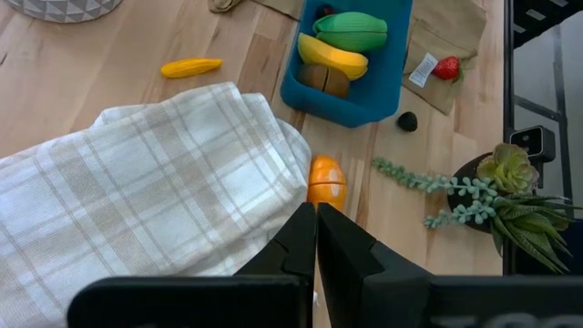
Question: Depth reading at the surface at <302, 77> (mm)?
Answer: 327

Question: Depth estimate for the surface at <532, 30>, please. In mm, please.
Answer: 691

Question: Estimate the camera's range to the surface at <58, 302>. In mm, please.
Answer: 218

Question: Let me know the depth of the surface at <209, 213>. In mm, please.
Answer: 280

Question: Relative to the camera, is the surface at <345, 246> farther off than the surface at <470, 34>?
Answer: No

